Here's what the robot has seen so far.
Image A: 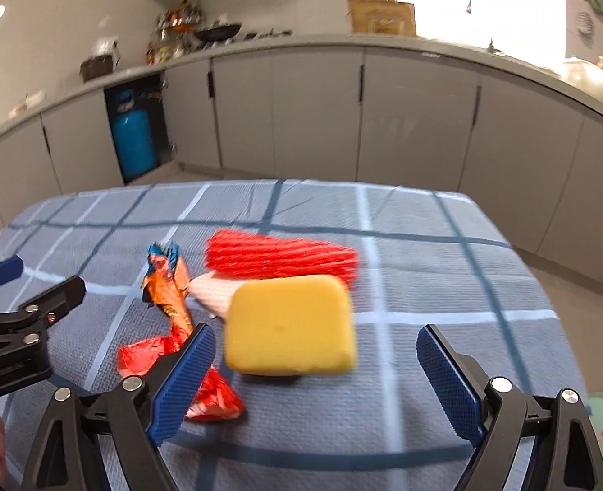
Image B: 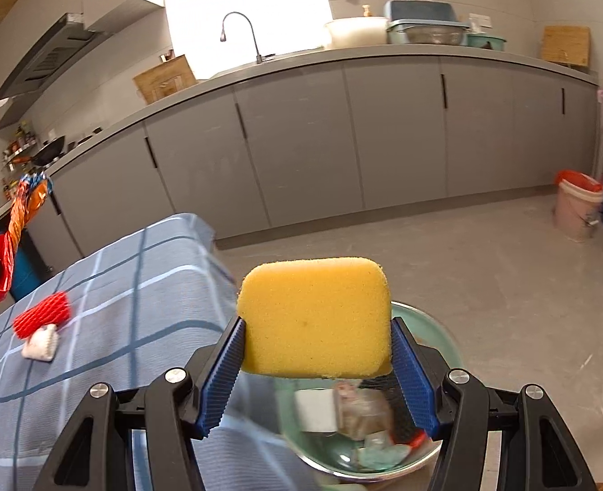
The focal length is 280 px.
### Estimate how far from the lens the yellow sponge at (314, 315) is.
11.5 centimetres

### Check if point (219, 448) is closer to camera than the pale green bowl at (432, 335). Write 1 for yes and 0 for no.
1

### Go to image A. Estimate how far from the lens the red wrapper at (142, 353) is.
13.0 centimetres

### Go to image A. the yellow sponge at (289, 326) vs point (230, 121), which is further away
point (230, 121)

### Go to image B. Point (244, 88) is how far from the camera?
93.0 centimetres

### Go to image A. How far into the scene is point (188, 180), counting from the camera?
165.6 centimetres

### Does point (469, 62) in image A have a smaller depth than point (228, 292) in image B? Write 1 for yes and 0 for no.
0

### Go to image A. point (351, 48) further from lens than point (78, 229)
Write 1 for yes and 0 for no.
1

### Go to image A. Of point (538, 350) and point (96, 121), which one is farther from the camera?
point (96, 121)

